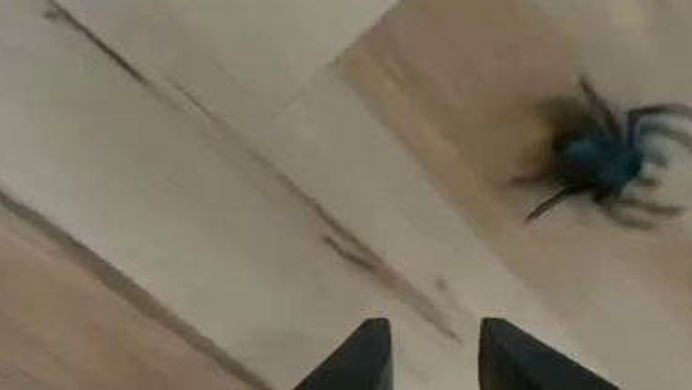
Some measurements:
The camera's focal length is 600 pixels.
Operator: What is the distance between the camera and the spot at pixel (414, 37), in centimeters?
Robot: 10.1 centimeters
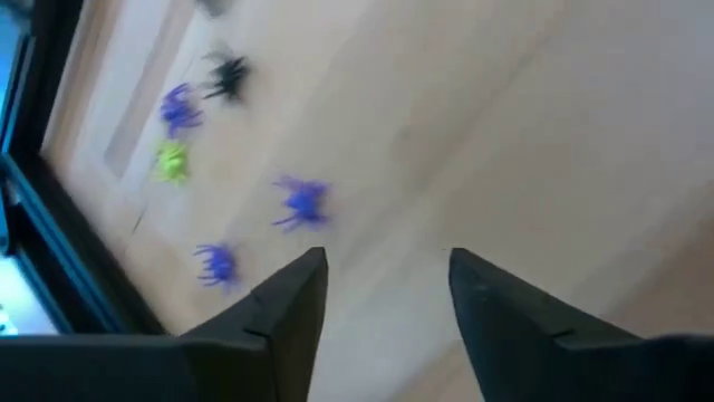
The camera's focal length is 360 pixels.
Operator: What is the distance between the camera and the spot at pixel (163, 181), in centimeters?
Robot: 22.1 centimeters
